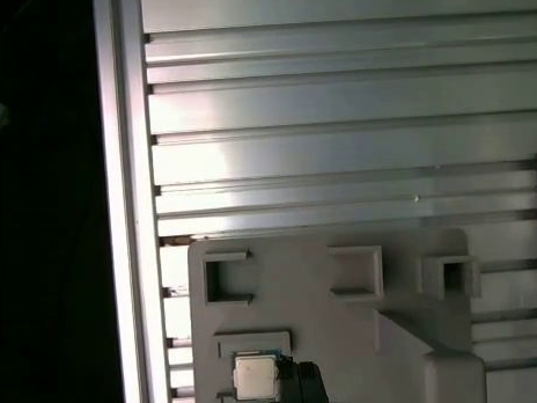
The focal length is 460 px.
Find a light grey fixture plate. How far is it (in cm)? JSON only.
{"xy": [338, 297], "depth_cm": 32.6}
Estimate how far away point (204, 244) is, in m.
0.357
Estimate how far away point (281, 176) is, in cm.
36.2
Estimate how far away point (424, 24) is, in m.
0.360
